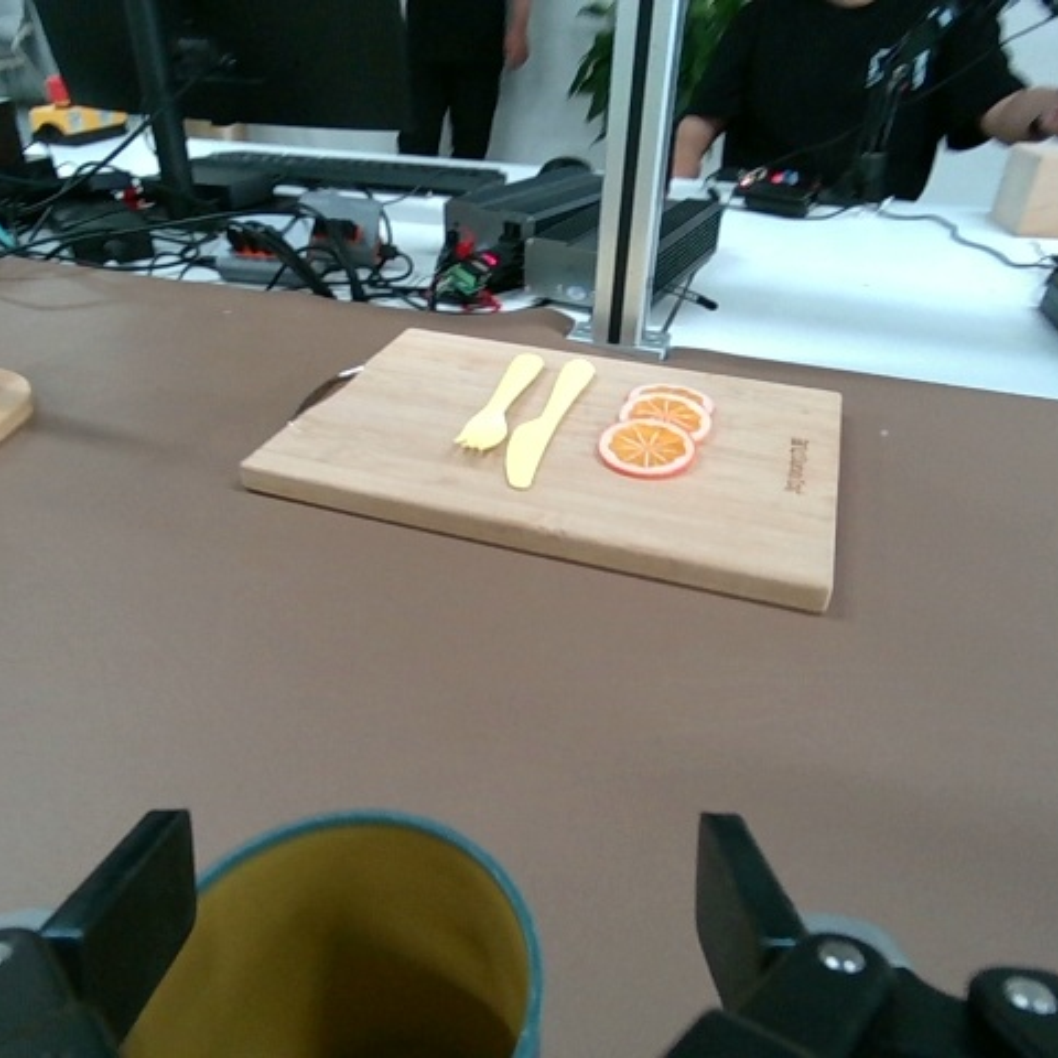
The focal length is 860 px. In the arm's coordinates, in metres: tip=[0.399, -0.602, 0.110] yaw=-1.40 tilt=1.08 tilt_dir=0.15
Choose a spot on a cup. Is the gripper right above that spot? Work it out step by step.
Cup: pixel (364, 955)
Where the gripper would land: (447, 930)
Gap right in the picture ≈ -0.020 m
Gap up in the picture ≈ 0.008 m, after correcting for the viewing angle (in raw pixels, the point is below the landing spot)
Picture right, in the arm's axes = (cos(yaw), sin(yaw)) = (cos(-1.40), sin(-1.40)) = (0.170, -0.985)
Picture up, in the arm's axes = (-sin(yaw), cos(yaw)) = (0.985, 0.170)
Move = gap right × picture right + gap up × picture up = -0.020 × (0.170, -0.985) + 0.008 × (0.985, 0.170) = (0.004, 0.021) m
Target = tip + move = (0.399, -0.602) + (0.004, 0.021) = (0.403, -0.581) m
Distance to move = √(0.004² + 0.021²) = 0.021 m
Lined up (within 0.02 m)? 0.021 ≥ 0.02, so no
